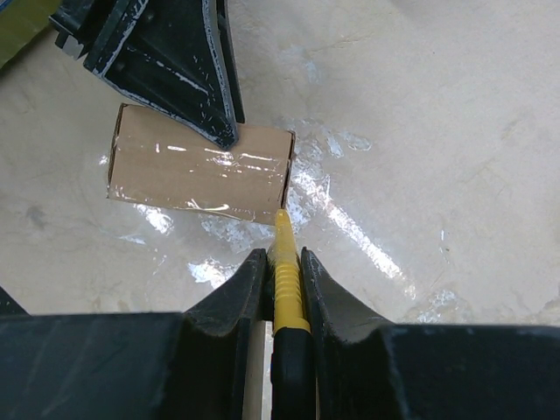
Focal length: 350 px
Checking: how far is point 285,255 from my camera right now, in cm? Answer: 13.1cm.
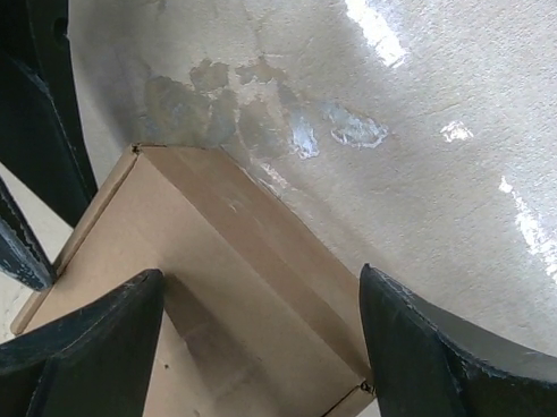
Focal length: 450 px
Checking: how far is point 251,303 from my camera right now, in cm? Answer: 13.7cm.
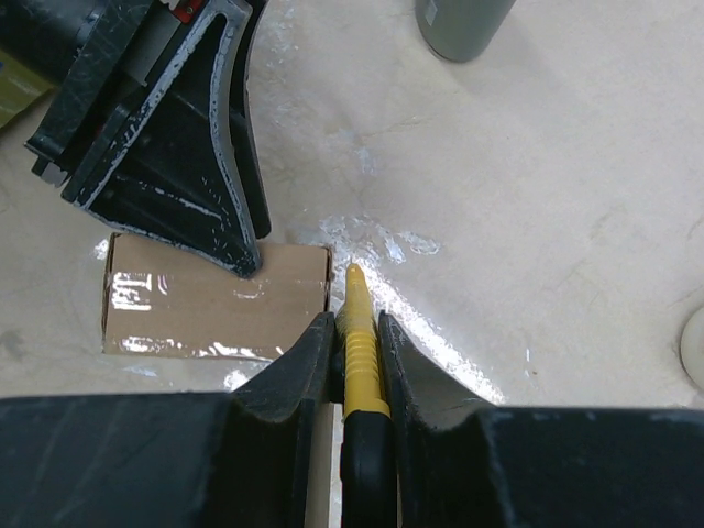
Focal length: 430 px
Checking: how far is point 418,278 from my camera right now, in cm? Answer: 32.7cm.
